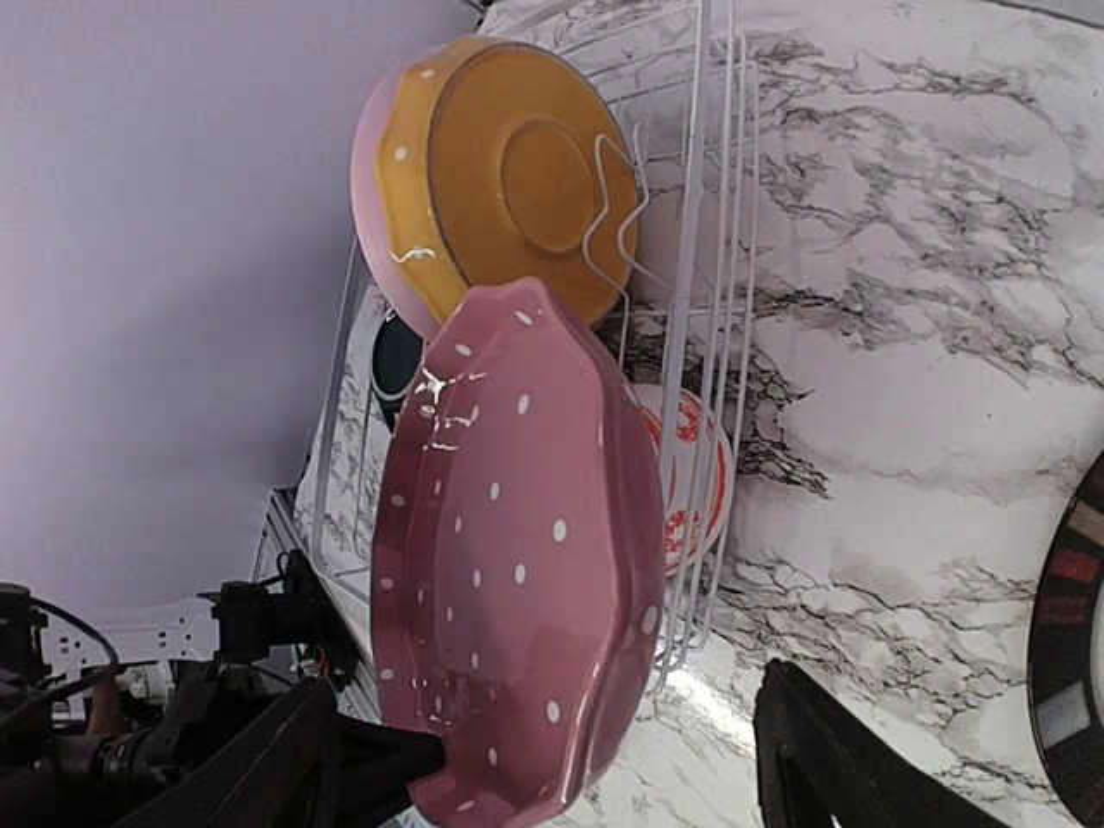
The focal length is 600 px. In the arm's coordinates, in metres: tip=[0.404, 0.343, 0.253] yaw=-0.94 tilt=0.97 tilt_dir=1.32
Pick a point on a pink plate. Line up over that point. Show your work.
Pink plate: pixel (520, 547)
Where the gripper would land: (863, 585)
Error right in the picture ≈ -0.075 m
Error up in the picture ≈ 0.028 m
Picture right, in the arm's axes = (cos(yaw), sin(yaw)) = (cos(-0.94), sin(-0.94)) = (0.590, -0.808)
Picture up, in the arm's axes = (-sin(yaw), cos(yaw)) = (0.808, 0.590)
Move = error right × picture right + error up × picture up = -0.075 × (0.590, -0.808) + 0.028 × (0.808, 0.590) = (-0.022, 0.077) m
Target = tip + move = (0.404, 0.343) + (-0.022, 0.077) = (0.382, 0.420) m
Distance to move = √((-0.022)² + 0.077²) = 0.080 m
Lined up before the move (within 0.02 m)? 0.080 ≥ 0.02, so no
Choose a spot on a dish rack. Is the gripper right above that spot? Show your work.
Dish rack: pixel (680, 95)
Where the gripper would land: (863, 585)
Error right in the picture ≈ -0.074 m
Error up in the picture ≈ 0.338 m
Picture right, in the arm's axes = (cos(yaw), sin(yaw)) = (cos(-0.94), sin(-0.94)) = (0.590, -0.808)
Picture up, in the arm's axes = (-sin(yaw), cos(yaw)) = (0.808, 0.590)
Move = error right × picture right + error up × picture up = -0.074 × (0.590, -0.808) + 0.338 × (0.808, 0.590) = (0.229, 0.259) m
Target = tip + move = (0.404, 0.343) + (0.229, 0.259) = (0.633, 0.602) m
Distance to move = √(0.229² + 0.259²) = 0.346 m
Lined up (within 0.02 m)? 0.346 ≥ 0.02, so no
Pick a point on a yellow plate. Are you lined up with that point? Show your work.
Yellow plate: pixel (485, 159)
Where the gripper would land: (863, 585)
Error right in the picture ≈ -0.114 m
Error up in the picture ≈ 0.213 m
Picture right, in the arm's axes = (cos(yaw), sin(yaw)) = (cos(-0.94), sin(-0.94)) = (0.590, -0.808)
Picture up, in the arm's axes = (-sin(yaw), cos(yaw)) = (0.808, 0.590)
Move = error right × picture right + error up × picture up = -0.114 × (0.590, -0.808) + 0.213 × (0.808, 0.590) = (0.105, 0.218) m
Target = tip + move = (0.404, 0.343) + (0.105, 0.218) = (0.509, 0.561) m
Distance to move = √(0.105² + 0.218²) = 0.242 m
Lined up (within 0.02 m)? 0.242 ≥ 0.02, so no
